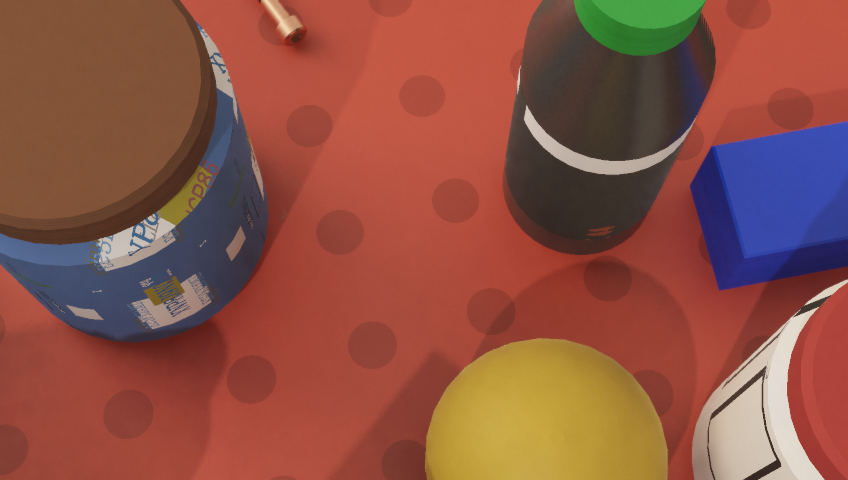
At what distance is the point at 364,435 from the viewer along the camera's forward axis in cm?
38.5

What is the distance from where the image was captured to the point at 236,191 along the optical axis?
344 millimetres

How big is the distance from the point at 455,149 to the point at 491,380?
107 millimetres

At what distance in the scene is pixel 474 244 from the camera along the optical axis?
0.404m

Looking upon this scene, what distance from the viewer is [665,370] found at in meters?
0.391

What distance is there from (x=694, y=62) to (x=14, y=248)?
0.174 metres

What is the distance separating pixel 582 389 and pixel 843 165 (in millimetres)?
116

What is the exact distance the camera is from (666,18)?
0.281m

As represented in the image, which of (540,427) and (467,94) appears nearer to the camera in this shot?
(540,427)

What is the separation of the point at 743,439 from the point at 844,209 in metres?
0.091

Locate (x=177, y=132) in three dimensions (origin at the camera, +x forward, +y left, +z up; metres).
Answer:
(0.304, 0.059, 0.026)

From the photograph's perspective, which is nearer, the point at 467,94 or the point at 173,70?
the point at 173,70

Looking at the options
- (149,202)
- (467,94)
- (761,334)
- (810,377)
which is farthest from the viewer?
(467,94)

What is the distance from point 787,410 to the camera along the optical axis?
0.950 feet

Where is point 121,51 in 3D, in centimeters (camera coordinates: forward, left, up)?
(31.1, 7.4, 4.6)

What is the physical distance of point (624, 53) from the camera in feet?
0.960

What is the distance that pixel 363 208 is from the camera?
408mm

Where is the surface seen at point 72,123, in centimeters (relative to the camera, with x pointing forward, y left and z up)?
(30.5, 8.5, 2.8)

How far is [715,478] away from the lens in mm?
351

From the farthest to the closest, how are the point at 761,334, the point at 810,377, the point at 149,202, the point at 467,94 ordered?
the point at 467,94
the point at 761,334
the point at 149,202
the point at 810,377

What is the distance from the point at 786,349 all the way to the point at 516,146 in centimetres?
10.4

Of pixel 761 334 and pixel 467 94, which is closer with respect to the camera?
pixel 761 334

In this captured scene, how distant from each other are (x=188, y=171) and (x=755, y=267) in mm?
174
